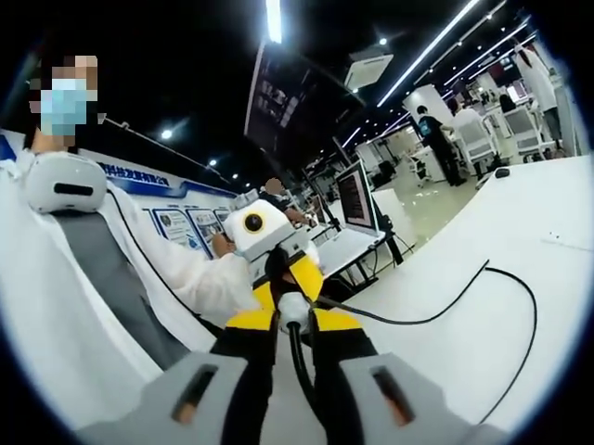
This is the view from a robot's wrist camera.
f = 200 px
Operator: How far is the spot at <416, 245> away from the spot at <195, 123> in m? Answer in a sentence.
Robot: The direct distance between the spot at <416, 245> and the spot at <195, 123> works out to 3.44 metres.
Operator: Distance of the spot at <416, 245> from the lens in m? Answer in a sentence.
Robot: From the viewpoint of this photo, the spot at <416, 245> is 2.03 metres away.
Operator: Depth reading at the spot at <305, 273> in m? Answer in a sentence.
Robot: The distance from the camera to the spot at <305, 273> comes out to 0.16 metres.
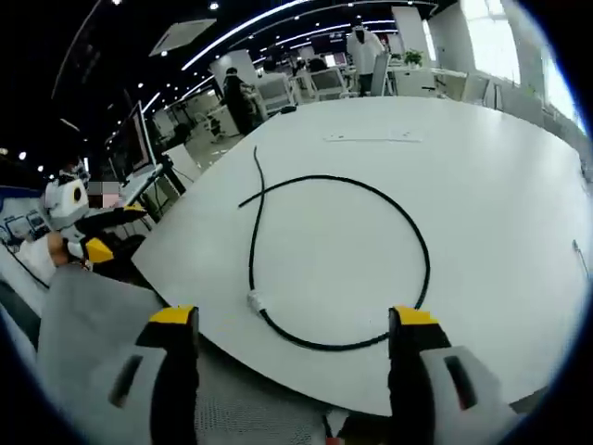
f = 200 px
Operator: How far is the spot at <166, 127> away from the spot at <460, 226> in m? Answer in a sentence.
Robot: The direct distance between the spot at <166, 127> and the spot at <460, 226> works out to 6.36 metres.
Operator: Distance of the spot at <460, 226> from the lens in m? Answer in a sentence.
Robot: From the viewpoint of this photo, the spot at <460, 226> is 0.22 metres away.
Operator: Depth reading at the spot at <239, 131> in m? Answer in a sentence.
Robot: The distance from the camera to the spot at <239, 131> comes out to 3.43 metres.
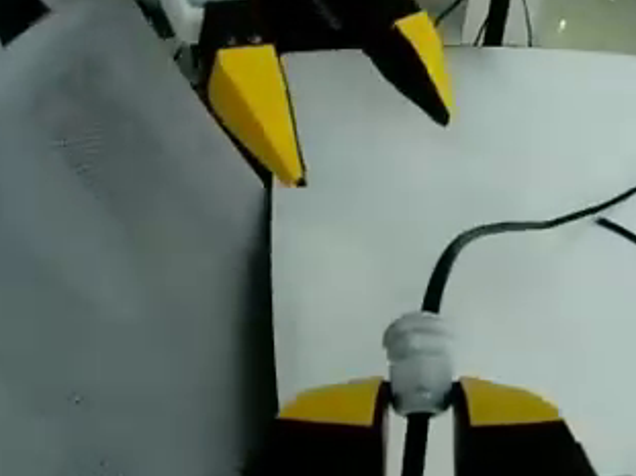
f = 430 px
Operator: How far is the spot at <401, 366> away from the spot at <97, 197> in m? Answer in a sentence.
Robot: The direct distance between the spot at <401, 366> and the spot at <97, 197> works out to 0.20 metres.
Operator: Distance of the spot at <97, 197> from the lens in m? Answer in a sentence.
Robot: From the viewpoint of this photo, the spot at <97, 197> is 0.23 metres away.
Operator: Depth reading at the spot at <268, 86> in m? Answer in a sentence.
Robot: The distance from the camera to the spot at <268, 86> comes out to 0.14 metres.
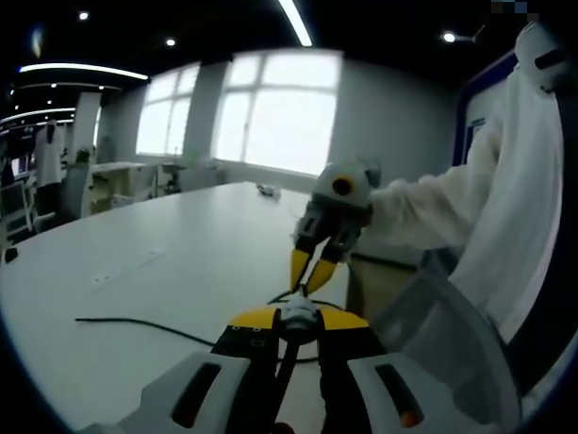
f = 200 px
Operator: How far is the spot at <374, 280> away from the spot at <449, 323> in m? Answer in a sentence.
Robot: The direct distance between the spot at <374, 280> and the spot at <449, 323> works out to 2.03 metres.
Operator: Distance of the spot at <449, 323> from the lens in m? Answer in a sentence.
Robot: From the viewpoint of this photo, the spot at <449, 323> is 0.18 metres away.
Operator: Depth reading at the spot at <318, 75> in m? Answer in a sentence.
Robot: The distance from the camera to the spot at <318, 75> comes out to 2.04 metres.
